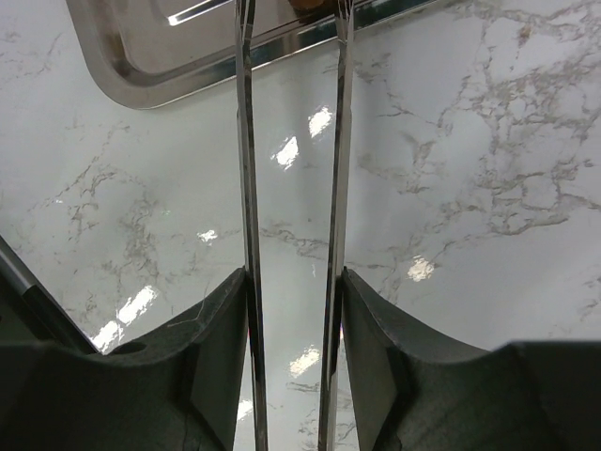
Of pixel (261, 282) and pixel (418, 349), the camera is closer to pixel (418, 349).
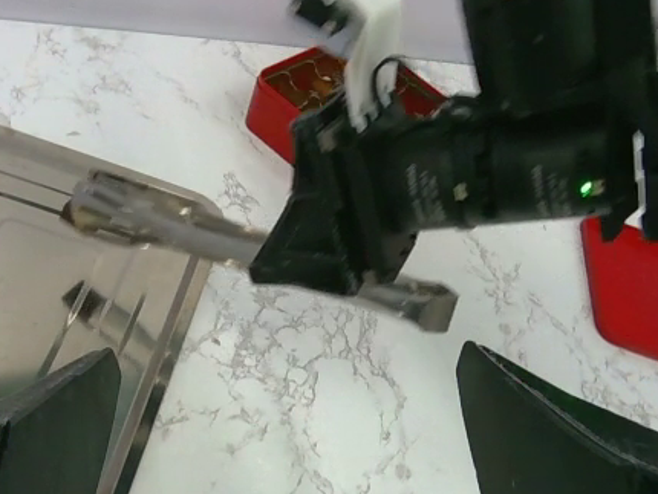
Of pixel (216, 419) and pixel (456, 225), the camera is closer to pixel (456, 225).
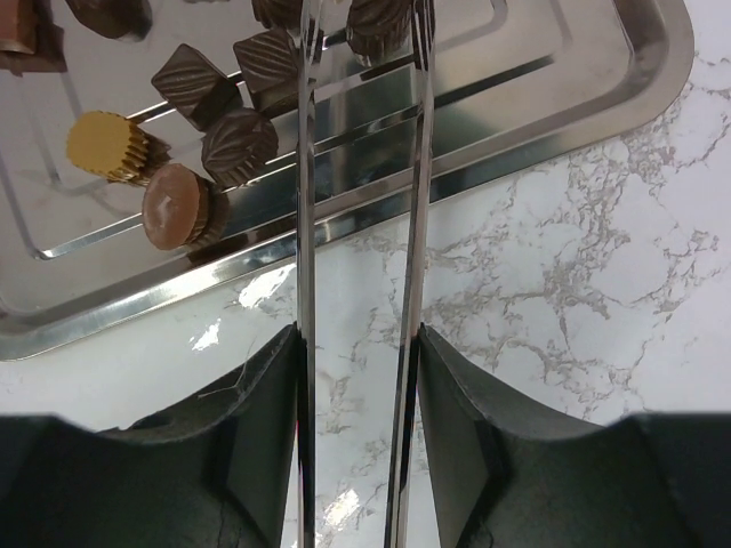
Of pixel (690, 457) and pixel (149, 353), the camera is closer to pixel (690, 457).
